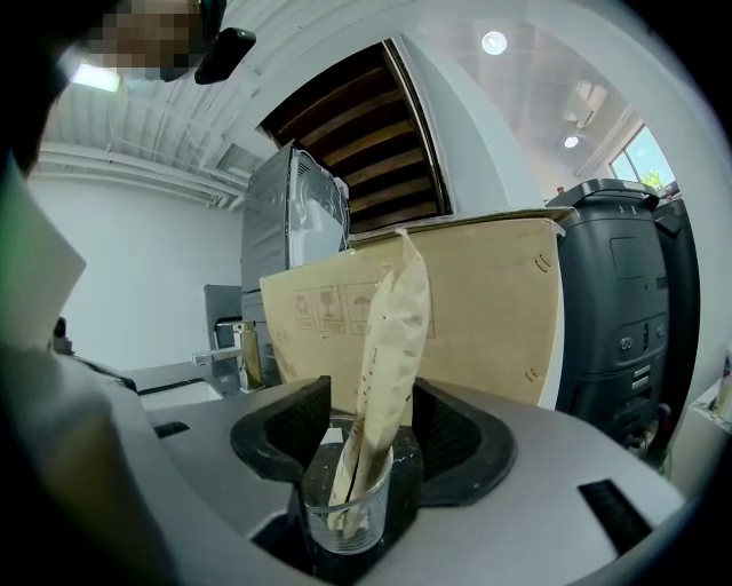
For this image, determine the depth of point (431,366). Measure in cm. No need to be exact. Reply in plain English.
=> Looks like 19 centimeters.
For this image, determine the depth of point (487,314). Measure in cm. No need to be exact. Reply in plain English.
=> Looks like 15 centimeters.
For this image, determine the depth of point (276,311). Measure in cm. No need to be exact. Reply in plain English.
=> Looks like 33 centimeters.
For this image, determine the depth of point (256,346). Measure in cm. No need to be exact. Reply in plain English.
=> Looks like 37 centimeters.
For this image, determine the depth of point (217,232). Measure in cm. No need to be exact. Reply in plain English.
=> Looks like 182 centimeters.
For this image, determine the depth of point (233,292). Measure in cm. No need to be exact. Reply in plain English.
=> Looks like 186 centimeters.
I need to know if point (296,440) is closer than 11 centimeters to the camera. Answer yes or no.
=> yes
